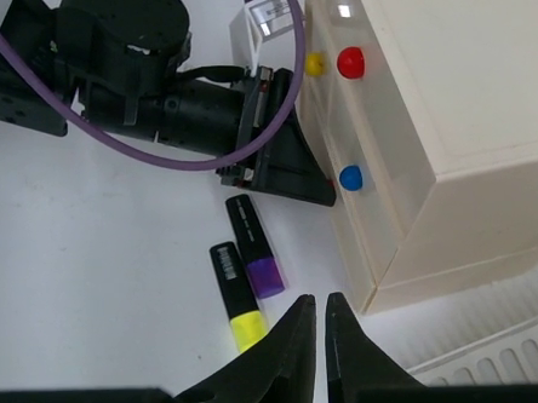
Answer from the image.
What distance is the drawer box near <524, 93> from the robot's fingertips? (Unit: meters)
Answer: approx. 0.166 meters
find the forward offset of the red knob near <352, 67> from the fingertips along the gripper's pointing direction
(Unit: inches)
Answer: approx. 7.3 inches
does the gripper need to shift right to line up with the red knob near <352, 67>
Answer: yes
